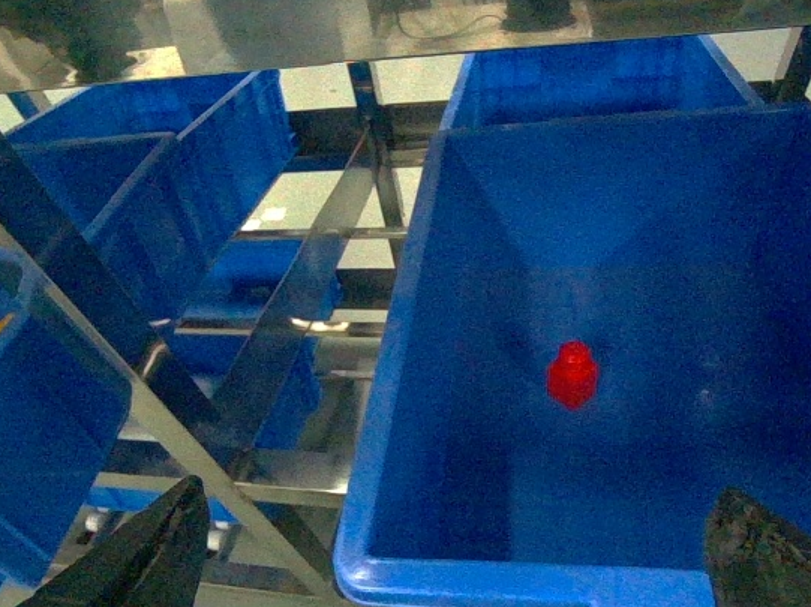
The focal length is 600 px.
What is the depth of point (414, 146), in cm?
104.2
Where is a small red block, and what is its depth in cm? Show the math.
Location: (571, 373)
Endpoints: (551, 361), (595, 388)
Span in pixels = sqrt((595 - 551)^2 + (388 - 361)^2) = 52 px
True span ≈ 4.5 cm
Distance from the camera = focal length * true span / span in pixels = 600 * 4.5 / 52 = 51.9 cm
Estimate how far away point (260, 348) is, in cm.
61.8
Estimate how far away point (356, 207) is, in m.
0.926
